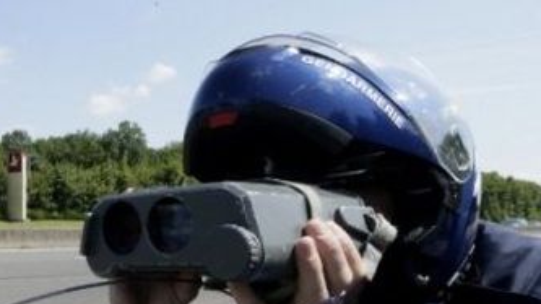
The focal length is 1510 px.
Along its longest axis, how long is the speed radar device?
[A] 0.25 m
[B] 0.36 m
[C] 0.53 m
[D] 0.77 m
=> A
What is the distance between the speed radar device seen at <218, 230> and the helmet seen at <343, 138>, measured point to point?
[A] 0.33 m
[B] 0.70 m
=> A
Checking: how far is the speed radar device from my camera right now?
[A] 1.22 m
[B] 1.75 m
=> A
